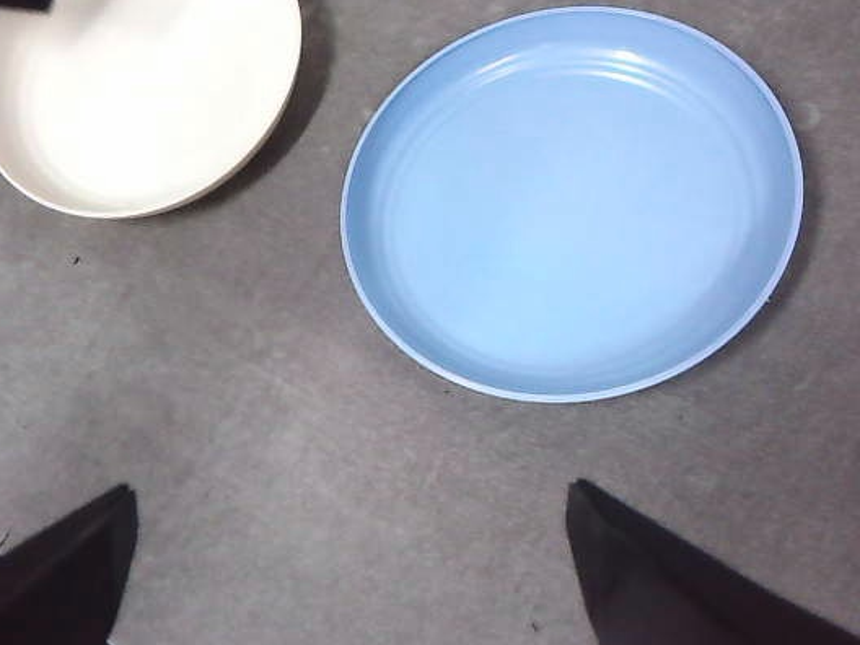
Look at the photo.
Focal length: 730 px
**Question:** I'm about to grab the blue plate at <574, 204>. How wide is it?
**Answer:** I'd put it at 7.9 in.

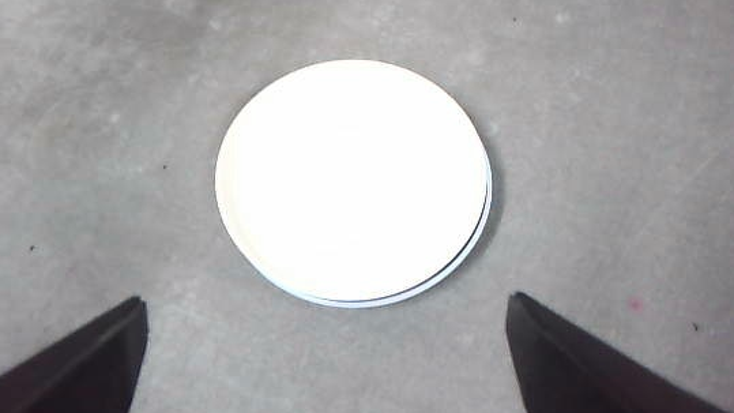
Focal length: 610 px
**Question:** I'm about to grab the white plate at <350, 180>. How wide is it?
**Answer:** I'd put it at 8.5 in.

